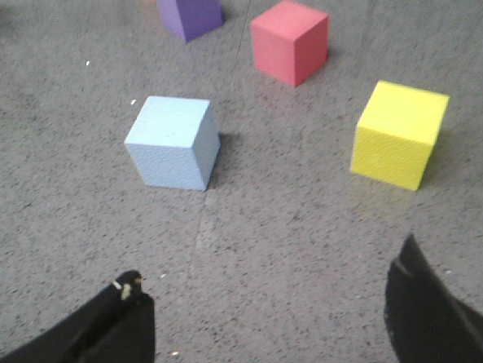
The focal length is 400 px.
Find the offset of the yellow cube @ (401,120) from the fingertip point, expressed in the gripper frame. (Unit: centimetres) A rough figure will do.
Right 11 cm, then up 1 cm, then forward 22 cm

